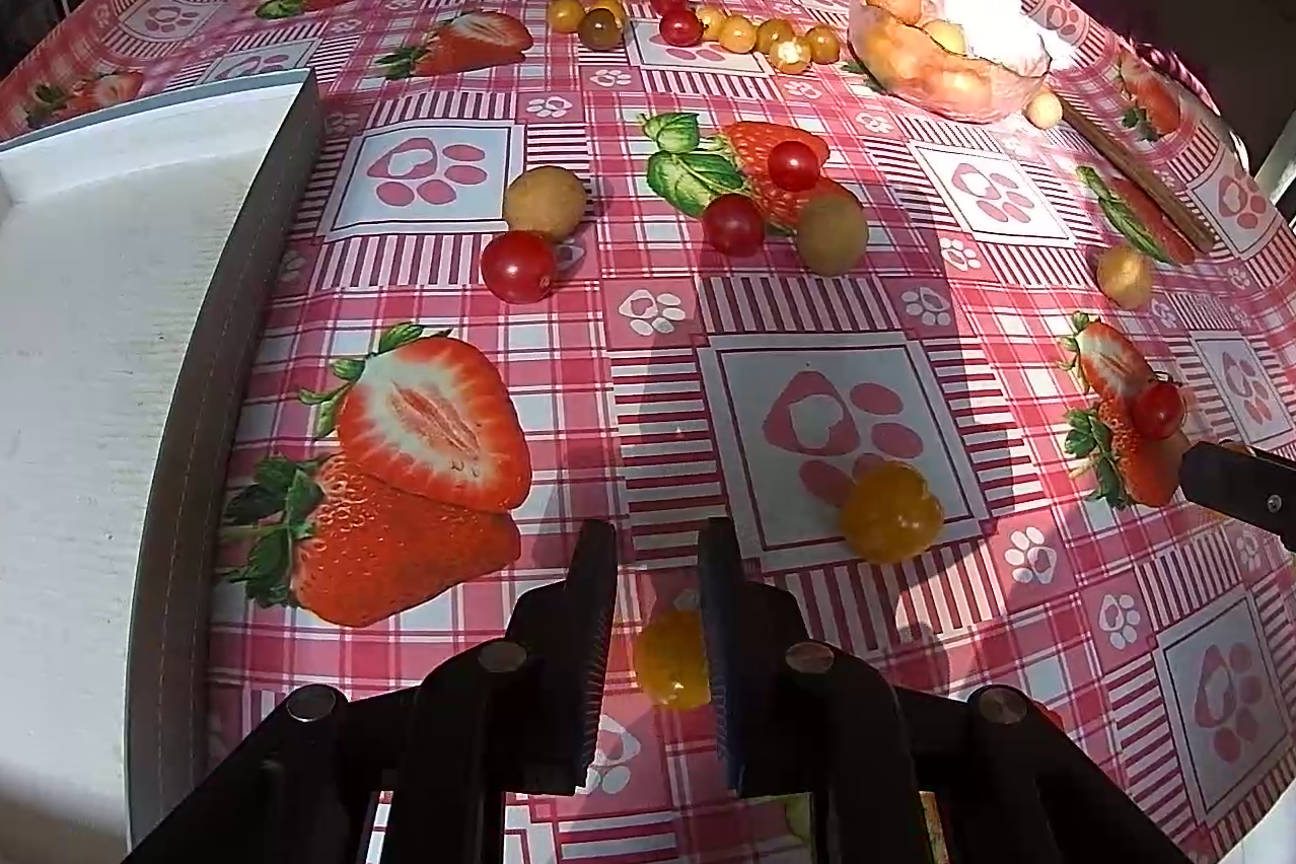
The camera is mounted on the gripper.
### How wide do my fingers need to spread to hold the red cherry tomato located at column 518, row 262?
About 22 mm.

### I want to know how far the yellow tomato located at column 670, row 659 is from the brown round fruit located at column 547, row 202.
About 136 mm.

